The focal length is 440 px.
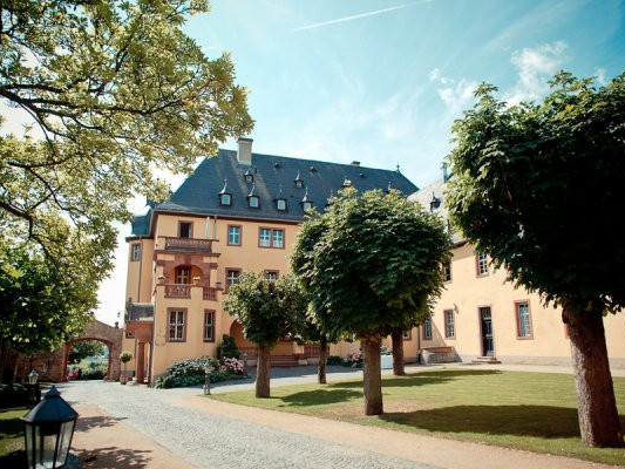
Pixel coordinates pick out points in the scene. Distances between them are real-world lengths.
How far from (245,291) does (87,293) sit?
759 centimetres

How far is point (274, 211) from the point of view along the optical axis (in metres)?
34.6

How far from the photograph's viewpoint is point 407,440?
8.56 m

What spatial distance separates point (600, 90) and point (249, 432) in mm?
9846

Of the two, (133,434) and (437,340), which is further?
(437,340)

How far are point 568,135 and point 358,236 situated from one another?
5.79 m

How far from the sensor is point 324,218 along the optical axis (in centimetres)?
1351

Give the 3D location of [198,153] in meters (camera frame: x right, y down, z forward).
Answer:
(-2.31, -1.66, 8.98)

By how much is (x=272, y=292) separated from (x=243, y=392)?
15.4ft

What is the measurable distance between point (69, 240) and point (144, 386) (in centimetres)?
1734

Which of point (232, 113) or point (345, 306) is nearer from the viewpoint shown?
point (232, 113)

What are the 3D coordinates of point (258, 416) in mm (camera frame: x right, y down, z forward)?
(-1490, 5041, 12191)

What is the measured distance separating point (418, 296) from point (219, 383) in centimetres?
1489

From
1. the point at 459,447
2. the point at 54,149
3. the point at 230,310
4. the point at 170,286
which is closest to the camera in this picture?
the point at 459,447

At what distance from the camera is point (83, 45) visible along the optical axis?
7748 mm

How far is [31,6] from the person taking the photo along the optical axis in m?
6.54

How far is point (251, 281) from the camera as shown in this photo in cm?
1767

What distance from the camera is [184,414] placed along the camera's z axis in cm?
1338

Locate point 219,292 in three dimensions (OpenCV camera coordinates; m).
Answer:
(-6.13, 3.85, 29.25)

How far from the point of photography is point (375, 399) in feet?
38.0

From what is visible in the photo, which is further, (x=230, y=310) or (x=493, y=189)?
(x=230, y=310)

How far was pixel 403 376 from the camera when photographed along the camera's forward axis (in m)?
20.2

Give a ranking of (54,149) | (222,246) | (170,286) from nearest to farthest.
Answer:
(54,149) → (170,286) → (222,246)
